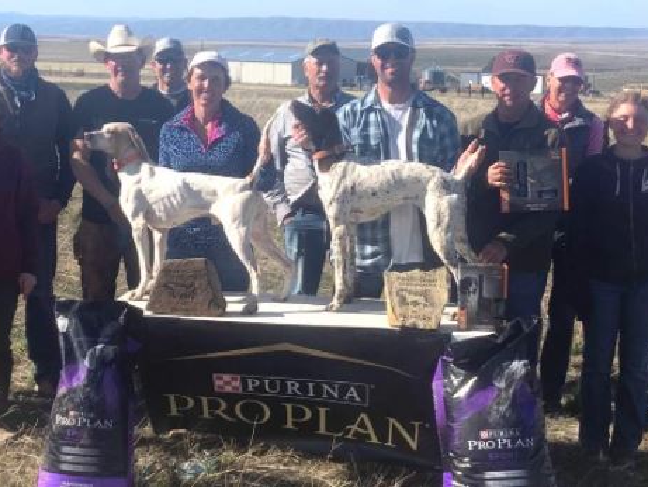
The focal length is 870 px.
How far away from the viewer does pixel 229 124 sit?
5.20 metres

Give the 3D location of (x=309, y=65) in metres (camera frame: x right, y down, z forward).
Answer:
(-0.09, -1.11, 5.43)

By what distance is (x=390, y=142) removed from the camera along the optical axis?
15.9 ft

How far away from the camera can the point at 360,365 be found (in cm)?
444

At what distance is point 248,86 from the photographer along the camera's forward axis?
56.4 m

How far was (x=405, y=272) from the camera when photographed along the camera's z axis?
14.0 ft

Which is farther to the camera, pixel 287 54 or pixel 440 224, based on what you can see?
pixel 287 54

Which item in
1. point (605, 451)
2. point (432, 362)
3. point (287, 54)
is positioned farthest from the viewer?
point (287, 54)

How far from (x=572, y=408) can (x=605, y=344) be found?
1382mm

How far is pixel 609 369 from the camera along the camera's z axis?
488 centimetres

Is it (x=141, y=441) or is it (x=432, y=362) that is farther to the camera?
(x=141, y=441)

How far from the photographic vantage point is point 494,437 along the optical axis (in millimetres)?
3861

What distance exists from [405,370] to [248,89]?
47581mm

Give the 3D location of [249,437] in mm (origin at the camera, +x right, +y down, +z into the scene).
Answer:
(-422, 1095, 4935)

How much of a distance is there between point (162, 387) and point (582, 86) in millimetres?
3240

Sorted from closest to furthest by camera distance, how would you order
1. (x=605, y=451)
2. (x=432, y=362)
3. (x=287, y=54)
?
1. (x=432, y=362)
2. (x=605, y=451)
3. (x=287, y=54)

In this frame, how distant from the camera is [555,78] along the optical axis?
5.64 m

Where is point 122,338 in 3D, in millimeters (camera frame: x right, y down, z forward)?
(-997, 470, 4302)

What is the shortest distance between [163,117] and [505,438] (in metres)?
3.11

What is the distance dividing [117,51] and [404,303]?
259 cm

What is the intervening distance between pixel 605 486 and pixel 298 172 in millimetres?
2486

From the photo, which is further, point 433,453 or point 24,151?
point 24,151

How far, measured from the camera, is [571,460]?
521 centimetres
